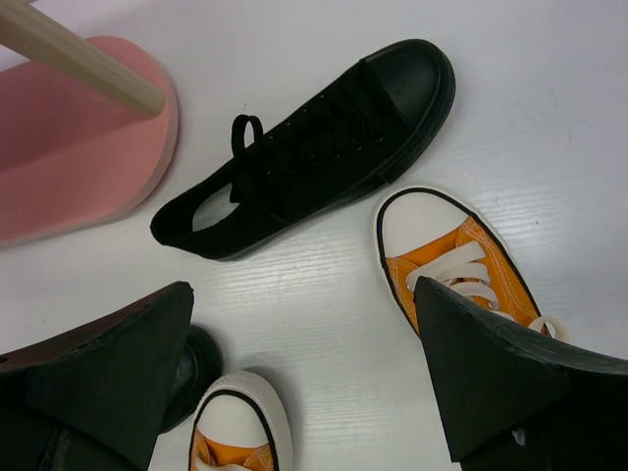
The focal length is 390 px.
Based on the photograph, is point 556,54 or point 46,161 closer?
point 556,54

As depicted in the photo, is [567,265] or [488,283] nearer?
[488,283]

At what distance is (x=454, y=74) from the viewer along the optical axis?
0.309 m

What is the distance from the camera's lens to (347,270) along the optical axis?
12.58 inches

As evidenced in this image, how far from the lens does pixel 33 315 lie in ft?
1.327

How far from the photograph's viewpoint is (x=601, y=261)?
272 mm

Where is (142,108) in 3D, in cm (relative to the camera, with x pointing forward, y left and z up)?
(33.4, 15.0, 11.3)

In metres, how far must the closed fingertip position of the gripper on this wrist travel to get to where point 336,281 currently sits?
0.174

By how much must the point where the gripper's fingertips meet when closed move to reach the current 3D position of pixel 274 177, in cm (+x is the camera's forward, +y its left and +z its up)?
(11.8, 2.3, 6.1)

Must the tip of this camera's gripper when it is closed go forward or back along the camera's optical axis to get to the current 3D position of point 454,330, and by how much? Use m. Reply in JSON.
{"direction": "back", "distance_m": 0.042}

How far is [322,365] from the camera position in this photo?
31.9 cm

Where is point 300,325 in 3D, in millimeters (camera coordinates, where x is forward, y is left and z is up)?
(326, 13, -73)

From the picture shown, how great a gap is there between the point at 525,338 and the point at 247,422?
250 mm

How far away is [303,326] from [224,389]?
0.259 ft

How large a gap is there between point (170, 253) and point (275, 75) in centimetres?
19.2

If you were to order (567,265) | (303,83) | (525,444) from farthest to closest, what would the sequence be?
(303,83)
(567,265)
(525,444)

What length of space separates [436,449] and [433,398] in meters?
0.038

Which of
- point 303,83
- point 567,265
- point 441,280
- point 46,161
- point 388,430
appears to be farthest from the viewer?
point 46,161

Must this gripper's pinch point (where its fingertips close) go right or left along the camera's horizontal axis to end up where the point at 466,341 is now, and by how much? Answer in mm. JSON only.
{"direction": "right", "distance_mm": 44}

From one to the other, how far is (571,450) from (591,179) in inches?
10.91

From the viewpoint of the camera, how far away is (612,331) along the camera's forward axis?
26.7 centimetres

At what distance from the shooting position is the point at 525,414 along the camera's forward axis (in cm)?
7.2

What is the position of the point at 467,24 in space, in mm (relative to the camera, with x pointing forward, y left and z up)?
(309, -122, 173)

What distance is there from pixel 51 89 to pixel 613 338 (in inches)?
21.00

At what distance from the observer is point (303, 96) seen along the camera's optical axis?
0.341 m

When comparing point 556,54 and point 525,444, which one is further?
point 556,54

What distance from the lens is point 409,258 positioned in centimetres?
26.1
